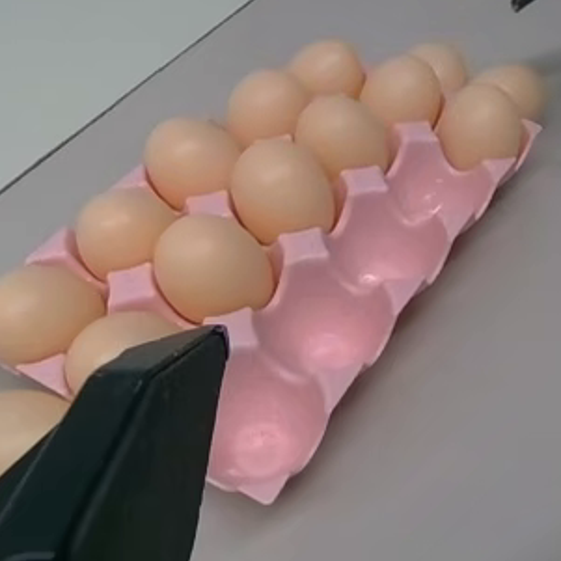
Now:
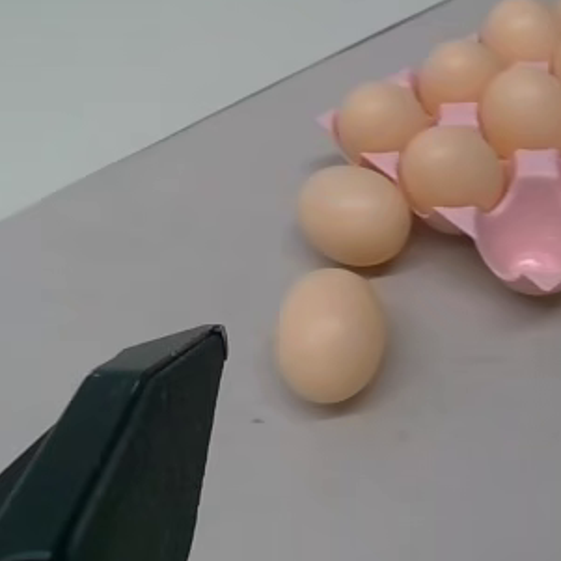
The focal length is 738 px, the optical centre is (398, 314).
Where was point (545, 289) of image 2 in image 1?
[268, 501]
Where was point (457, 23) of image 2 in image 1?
[127, 137]
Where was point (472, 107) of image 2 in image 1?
[144, 272]
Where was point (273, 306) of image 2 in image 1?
out of view
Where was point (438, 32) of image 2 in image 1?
[106, 153]
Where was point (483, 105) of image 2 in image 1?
[154, 271]
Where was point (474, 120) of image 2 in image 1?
[148, 290]
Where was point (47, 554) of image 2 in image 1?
on the gripper
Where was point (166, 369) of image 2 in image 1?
on the gripper
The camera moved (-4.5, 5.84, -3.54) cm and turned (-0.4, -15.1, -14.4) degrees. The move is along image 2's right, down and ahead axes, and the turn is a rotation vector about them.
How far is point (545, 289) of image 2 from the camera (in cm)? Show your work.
Same point in image 1: (268, 501)
Lens distortion: small
Corrected for the turn = (268, 501) rotated by (0.4, 15.1, 14.4) degrees = (421, 479)
Shift in y = 479 − 289 = 190 px
Pixels from centre = 479 − 314 = 165 px
Depth = (focal length × move down − pixels from centre × move ahead) / shift = (738 × 5.84 − 165 × (-3.54)) / 190 = (4309.92 − (-584.1)) / 190 = 4894.02 / 190 = 25.8 cm
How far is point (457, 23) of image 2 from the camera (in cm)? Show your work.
Same point in image 1: (127, 137)
Lens distortion: small
Corrected for the turn = (127, 137) rotated by (0.4, 15.1, 14.4) degrees = (380, 105)
Shift in y = 105 − 23 = 82 px
Pixels from centre = 105 − 314 = -209 px
Depth = (focal length × move down − pixels from centre × move ahead) / shift = (738 × 5.84 − (-209) × (-3.54)) / 82 = (4309.92 − 739.86) / 82 = 3570.06 / 82 = 43.5 cm
